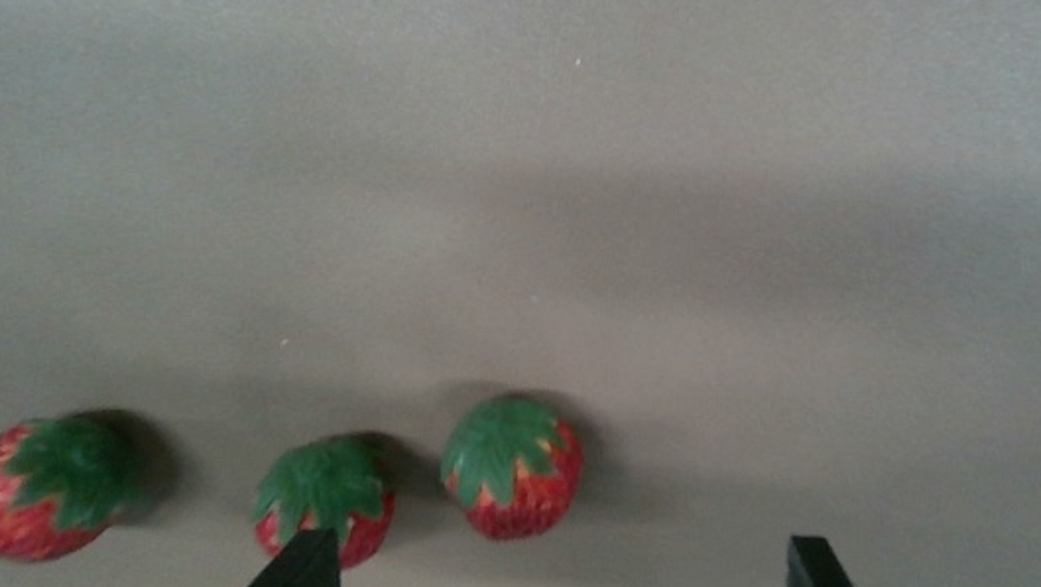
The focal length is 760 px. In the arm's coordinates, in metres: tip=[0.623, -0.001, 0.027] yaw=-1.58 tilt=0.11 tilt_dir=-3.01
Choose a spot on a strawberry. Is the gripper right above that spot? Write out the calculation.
Strawberry: pixel (512, 457)
Spot straight below the gripper: (573, 515)
Offset right in the image: about -0.013 m
Offset up in the image: about 0.017 m
Image right, in the arm's axes = (cos(yaw), sin(yaw)) = (cos(-1.58), sin(-1.58)) = (-0.009, -1.000)
Image up, in the arm's axes = (-sin(yaw), cos(yaw)) = (1.000, -0.009)
Move = offset right * image right + offset up * image up = -0.013 * (-0.009, -1.000) + 0.017 * (1.000, -0.009) = (0.017, 0.013) m
Target = tip + move = (0.623, -0.001) + (0.017, 0.013) = (0.640, 0.012) m
Length of the move = sqrt(0.017^2 + 0.013^2) = 0.021 m
Lined up (within 0.02 m)? 0.021 >= 0.02, so no
